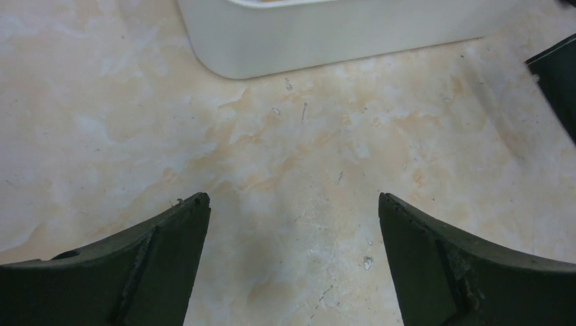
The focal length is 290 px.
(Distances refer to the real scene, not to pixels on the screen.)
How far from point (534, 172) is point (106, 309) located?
1.189ft

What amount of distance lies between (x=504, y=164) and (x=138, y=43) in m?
0.330

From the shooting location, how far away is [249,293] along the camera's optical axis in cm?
18.2

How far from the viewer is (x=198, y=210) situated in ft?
0.430

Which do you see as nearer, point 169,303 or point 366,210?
point 169,303

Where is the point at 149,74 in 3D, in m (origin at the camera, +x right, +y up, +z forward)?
(-0.097, 0.060, 0.197)

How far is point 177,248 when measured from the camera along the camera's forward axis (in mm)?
109

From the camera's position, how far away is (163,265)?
9.8 centimetres

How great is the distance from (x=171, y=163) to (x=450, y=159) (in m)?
0.229

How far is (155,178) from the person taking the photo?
0.182 meters

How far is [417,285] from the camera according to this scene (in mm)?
102

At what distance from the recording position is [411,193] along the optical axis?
0.238 meters

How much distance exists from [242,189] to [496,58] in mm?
311

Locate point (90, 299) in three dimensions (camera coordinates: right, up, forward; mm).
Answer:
(-44, -30, 63)

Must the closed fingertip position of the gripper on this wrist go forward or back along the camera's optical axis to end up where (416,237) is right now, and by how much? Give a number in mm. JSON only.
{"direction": "back", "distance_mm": 46}

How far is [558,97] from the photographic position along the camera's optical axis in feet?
0.749

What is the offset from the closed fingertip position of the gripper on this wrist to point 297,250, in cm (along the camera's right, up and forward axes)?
(0.3, -4.0, 4.9)

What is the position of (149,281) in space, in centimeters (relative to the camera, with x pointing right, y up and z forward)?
(-4.4, -3.6, 8.8)

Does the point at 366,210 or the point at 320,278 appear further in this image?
the point at 366,210

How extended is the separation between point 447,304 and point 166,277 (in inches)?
3.51

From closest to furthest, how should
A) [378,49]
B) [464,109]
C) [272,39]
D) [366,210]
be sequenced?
[272,39], [366,210], [378,49], [464,109]

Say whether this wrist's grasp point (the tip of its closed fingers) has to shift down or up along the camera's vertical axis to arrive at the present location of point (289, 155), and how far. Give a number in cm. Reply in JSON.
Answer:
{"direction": "up", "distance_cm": 2.5}

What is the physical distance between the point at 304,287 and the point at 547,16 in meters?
0.447

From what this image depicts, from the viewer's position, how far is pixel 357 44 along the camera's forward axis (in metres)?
0.222

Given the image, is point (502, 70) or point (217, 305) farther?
point (502, 70)

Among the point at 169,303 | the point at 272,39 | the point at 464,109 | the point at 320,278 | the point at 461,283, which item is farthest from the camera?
the point at 464,109

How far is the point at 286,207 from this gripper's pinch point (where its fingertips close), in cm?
5.5
